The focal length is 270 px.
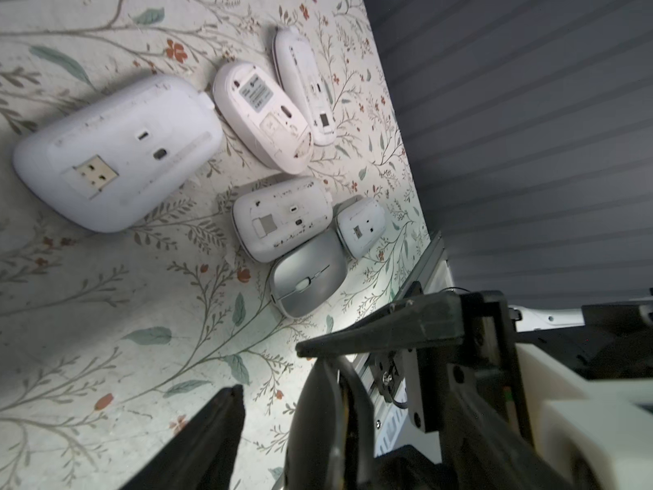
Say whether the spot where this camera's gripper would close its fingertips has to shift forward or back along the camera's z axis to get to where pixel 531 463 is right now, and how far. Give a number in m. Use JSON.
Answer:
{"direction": "back", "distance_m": 0.037}

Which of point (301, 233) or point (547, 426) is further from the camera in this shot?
point (301, 233)

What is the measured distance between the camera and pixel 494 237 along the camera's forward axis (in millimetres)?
582

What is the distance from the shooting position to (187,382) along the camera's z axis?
0.18 metres

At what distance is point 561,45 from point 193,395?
658mm

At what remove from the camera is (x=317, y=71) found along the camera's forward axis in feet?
0.99

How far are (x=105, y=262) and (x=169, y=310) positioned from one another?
0.142 feet

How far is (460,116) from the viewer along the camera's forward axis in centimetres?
53.8

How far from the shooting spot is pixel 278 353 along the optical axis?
242 mm

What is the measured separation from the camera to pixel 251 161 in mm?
250

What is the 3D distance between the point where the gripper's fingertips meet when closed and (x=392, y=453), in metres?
0.09

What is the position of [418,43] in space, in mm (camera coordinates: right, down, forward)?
(184, -373, 533)

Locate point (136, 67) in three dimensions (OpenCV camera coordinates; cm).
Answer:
(-12.5, -11.0, 18.9)

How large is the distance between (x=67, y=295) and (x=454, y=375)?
0.20 meters

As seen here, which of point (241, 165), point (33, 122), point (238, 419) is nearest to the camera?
point (238, 419)

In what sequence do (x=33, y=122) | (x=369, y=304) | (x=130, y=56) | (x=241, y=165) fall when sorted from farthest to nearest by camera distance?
(x=369, y=304), (x=241, y=165), (x=130, y=56), (x=33, y=122)

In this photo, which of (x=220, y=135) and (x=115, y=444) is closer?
(x=115, y=444)

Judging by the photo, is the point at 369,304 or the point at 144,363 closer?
the point at 144,363

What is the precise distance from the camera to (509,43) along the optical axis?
0.46 meters

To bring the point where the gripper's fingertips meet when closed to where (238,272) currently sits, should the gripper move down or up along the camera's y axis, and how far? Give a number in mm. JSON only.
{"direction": "up", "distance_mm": 30}

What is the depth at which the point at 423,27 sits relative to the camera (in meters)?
0.52

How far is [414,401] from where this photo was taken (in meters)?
0.17

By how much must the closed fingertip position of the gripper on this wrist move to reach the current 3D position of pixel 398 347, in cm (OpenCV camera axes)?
(2.7, -0.7, 2.9)

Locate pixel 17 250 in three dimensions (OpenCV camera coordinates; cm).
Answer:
(-14.5, 0.2, 13.8)

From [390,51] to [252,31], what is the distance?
1.315 ft

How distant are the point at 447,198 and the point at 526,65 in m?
0.26

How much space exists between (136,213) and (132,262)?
0.101ft
